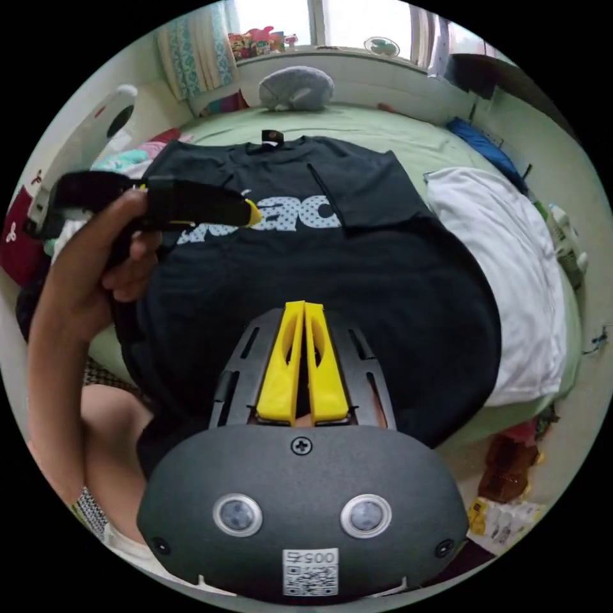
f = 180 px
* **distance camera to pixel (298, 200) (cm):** 26.6
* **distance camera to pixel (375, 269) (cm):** 21.0
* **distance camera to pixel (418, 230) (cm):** 21.4
